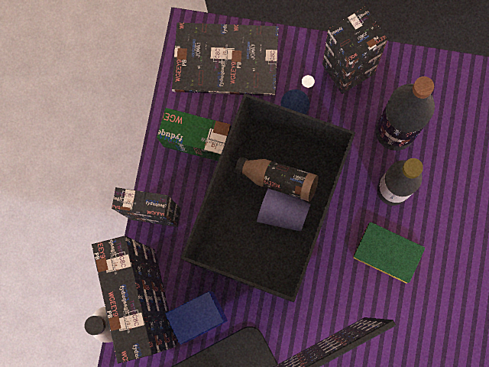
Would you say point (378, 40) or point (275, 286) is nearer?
point (378, 40)

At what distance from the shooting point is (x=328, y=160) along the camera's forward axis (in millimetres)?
1465

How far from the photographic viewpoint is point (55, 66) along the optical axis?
2217 mm

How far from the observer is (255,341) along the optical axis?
141.1cm

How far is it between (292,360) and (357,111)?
0.516 meters

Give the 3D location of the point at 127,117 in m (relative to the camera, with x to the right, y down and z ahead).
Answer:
(-0.330, -0.186, 2.182)

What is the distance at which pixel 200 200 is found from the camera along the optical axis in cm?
146.8

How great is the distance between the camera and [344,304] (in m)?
1.424

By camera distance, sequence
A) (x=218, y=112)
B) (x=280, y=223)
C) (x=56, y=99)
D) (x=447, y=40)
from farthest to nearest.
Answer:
(x=56, y=99)
(x=447, y=40)
(x=218, y=112)
(x=280, y=223)

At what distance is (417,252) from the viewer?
4.616 feet

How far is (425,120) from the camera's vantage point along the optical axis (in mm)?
1273

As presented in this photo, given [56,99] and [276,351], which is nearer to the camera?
[276,351]

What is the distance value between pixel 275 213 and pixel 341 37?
0.330m

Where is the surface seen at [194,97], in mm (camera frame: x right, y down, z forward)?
(-97, -167, 1501)

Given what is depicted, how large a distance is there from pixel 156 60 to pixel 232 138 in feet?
3.055

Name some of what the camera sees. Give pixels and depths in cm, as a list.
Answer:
- ball (296, 101): 143.4 cm

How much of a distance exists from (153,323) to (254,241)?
29.5 centimetres

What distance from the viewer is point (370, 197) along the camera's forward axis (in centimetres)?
145.3
